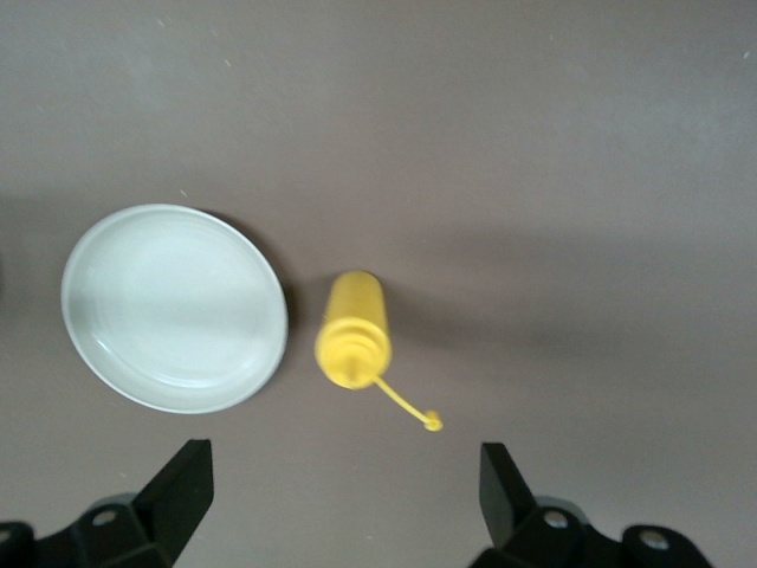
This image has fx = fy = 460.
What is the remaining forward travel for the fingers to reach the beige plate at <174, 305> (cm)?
26.7 cm
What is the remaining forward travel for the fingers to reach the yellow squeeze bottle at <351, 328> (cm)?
13.7 cm
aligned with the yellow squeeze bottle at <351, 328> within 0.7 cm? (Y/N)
N
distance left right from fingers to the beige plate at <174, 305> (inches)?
7.1 in left
